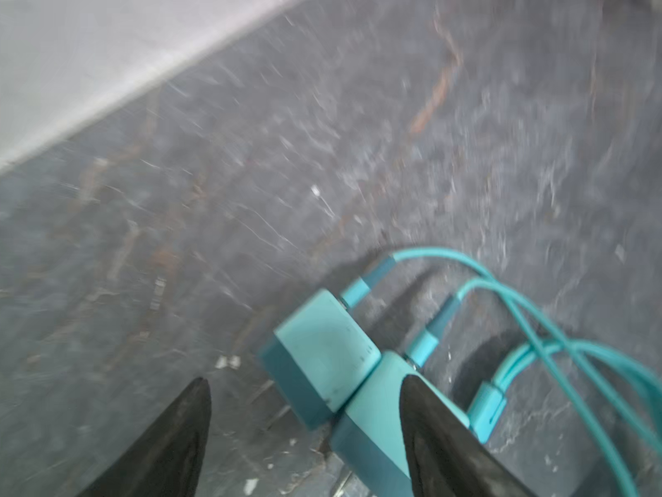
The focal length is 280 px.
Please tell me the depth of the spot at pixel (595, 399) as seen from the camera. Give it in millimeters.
149
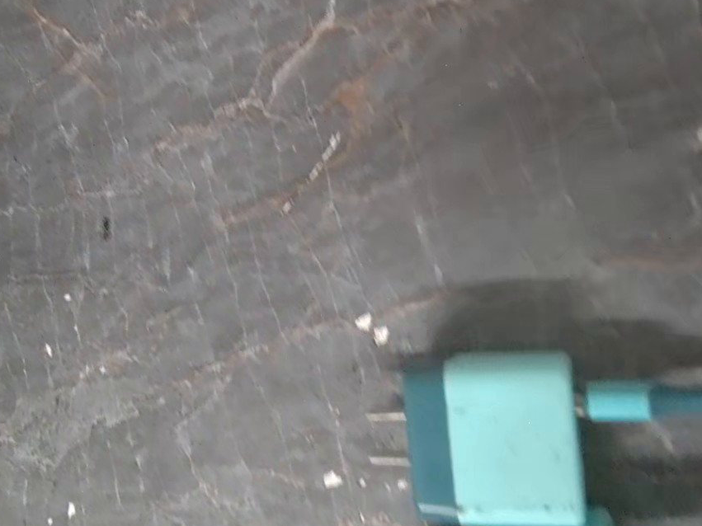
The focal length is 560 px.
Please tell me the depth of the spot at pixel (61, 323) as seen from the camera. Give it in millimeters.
254
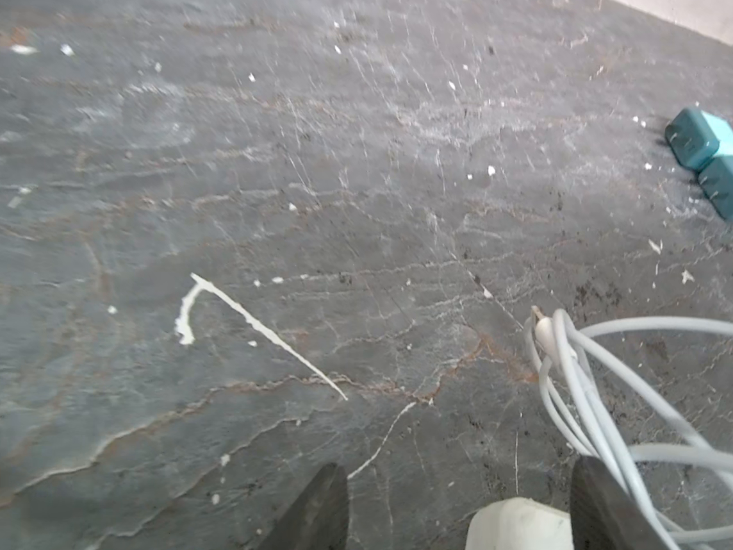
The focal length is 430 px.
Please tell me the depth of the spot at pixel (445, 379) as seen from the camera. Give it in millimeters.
168
